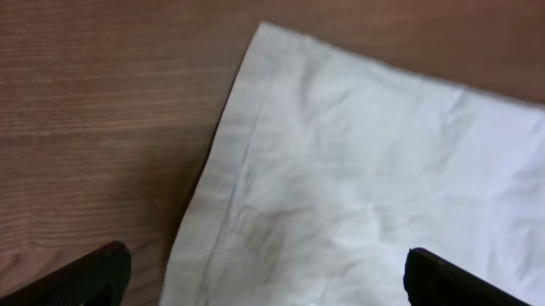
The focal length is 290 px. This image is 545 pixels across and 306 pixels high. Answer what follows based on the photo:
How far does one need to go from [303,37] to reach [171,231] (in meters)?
0.199

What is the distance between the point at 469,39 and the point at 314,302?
28.2 centimetres

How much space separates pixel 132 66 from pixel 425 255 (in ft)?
0.787

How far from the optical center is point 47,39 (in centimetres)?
22.5

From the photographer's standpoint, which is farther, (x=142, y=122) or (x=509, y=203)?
(x=509, y=203)

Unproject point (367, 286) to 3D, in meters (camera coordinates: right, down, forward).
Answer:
(0.084, 0.120, 0.255)

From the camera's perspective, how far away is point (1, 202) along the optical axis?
21.8cm

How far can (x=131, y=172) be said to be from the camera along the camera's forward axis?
231 mm

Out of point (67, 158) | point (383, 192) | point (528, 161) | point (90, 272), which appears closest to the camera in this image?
point (90, 272)

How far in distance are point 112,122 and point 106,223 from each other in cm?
8.1

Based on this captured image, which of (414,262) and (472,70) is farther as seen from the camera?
(472,70)

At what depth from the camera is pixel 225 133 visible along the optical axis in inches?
9.52

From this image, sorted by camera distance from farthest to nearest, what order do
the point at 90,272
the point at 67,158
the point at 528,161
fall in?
the point at 528,161 > the point at 67,158 > the point at 90,272

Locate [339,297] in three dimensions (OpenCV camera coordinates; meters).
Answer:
(0.059, 0.127, 0.251)

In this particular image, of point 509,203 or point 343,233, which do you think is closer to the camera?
point 343,233

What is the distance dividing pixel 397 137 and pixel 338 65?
3.30 inches

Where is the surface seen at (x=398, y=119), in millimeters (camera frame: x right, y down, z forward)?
(114, -31, 263)

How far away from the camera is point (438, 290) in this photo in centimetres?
7.8

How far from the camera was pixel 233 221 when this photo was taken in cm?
24.1

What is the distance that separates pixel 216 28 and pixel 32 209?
8.09 inches

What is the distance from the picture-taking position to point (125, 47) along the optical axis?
23.3 cm

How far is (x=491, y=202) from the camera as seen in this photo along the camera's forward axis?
0.273 meters

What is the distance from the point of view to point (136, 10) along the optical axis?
23.4 centimetres
